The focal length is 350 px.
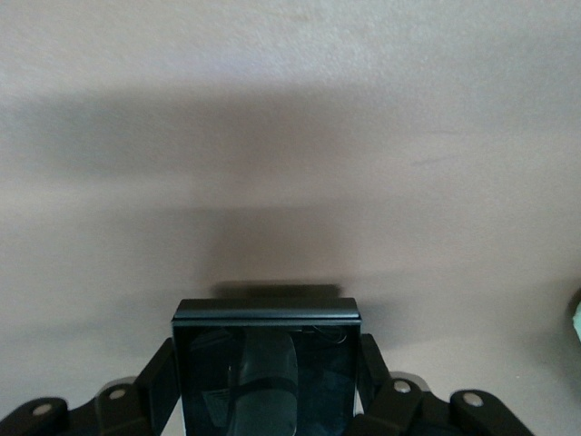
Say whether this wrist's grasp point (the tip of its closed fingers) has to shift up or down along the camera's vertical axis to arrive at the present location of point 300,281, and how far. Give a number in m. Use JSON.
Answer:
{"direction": "up", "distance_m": 0.032}

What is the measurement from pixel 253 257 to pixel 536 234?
123 millimetres

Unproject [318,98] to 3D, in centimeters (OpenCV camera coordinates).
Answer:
(0.9, -4.4, 12.9)

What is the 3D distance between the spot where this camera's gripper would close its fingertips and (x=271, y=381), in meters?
0.025

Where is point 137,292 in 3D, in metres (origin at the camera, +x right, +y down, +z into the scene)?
(-0.069, 0.033, 0.156)

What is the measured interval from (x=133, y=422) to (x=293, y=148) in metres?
0.100

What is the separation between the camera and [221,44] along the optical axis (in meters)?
0.122

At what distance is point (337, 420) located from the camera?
147 mm

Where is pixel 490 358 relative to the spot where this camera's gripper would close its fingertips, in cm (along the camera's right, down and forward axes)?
(11.0, 1.0, 1.1)

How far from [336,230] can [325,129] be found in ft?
0.137

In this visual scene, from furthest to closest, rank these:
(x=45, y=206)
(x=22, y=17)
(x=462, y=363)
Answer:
(x=462, y=363), (x=45, y=206), (x=22, y=17)

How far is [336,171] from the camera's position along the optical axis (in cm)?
13.9

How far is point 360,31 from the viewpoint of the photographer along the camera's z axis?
121mm

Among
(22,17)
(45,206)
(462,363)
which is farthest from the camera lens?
(462,363)

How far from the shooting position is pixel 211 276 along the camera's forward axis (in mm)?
154

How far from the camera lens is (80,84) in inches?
4.90

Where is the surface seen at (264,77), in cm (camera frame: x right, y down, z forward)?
(-1.0, -5.1, 12.6)

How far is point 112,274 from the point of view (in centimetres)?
15.2

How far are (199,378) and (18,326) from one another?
9.2 centimetres

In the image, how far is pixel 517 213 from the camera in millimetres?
148

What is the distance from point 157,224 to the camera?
0.474 ft

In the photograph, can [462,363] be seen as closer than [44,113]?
No

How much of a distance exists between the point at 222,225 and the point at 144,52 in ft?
0.228

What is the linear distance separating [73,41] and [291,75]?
76 mm

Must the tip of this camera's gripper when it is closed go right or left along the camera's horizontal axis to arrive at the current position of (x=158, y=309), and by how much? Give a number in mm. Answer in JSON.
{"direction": "left", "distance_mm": 50}

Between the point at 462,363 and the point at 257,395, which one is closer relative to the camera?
the point at 257,395
